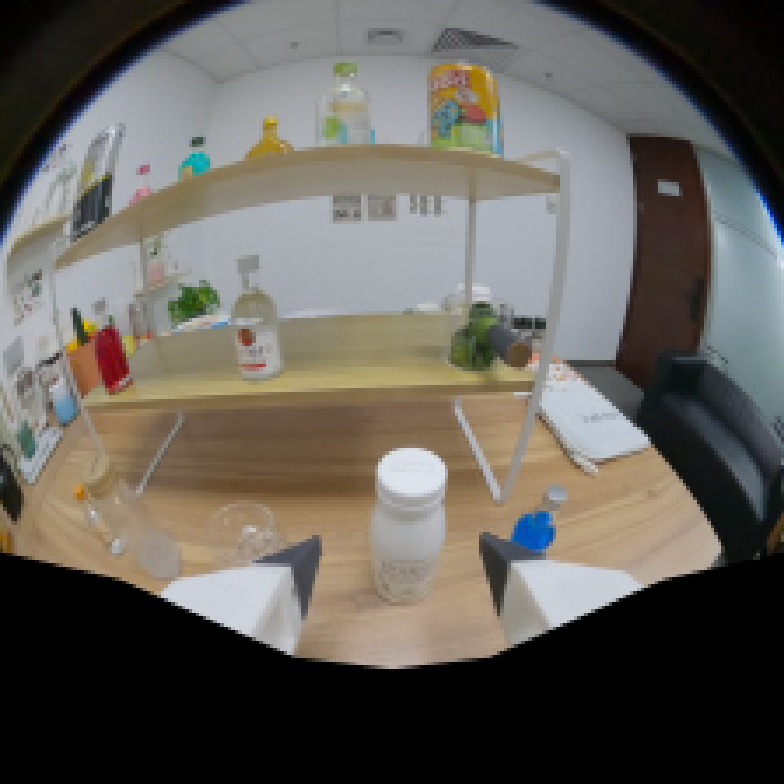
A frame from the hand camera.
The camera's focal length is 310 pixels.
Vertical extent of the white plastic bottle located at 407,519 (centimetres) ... 15.3
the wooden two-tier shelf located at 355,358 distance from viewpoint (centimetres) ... 27.0
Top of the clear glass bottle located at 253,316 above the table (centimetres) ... 25.1
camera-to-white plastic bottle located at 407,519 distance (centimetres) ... 15.7
